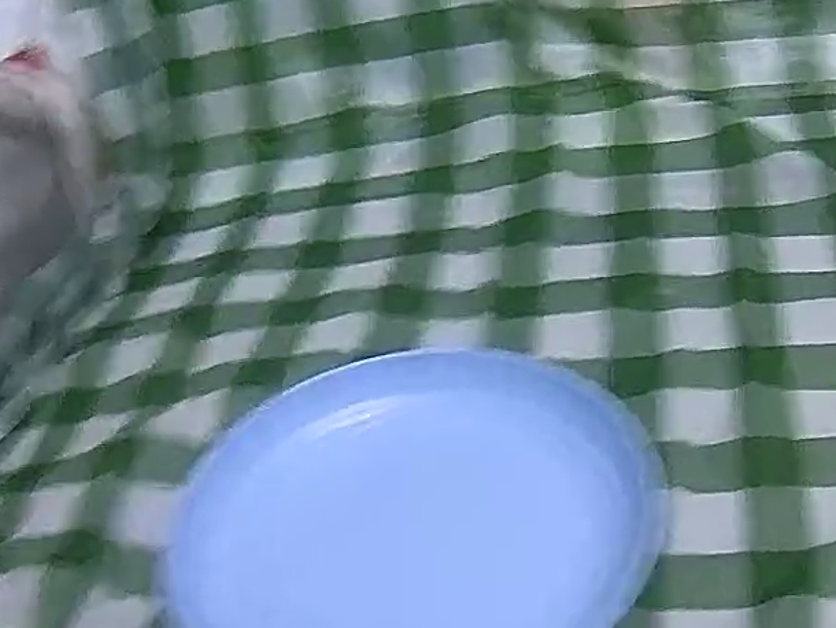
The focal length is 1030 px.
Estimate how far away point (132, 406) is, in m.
0.496
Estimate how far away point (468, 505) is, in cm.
42.2
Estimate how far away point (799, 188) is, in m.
0.550
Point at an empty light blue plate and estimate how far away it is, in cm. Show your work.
Position in the image: (417, 539)
Edges: (164, 619), (658, 461)
Size in pixels = sqrt((658 - 164)**2 + (619 - 461)**2) = 519 px
Real size ~ 20.2 cm
Distance from the camera = focal length * real size / size in pixels = 1030 * 20.2 / 519 = 40.1 cm
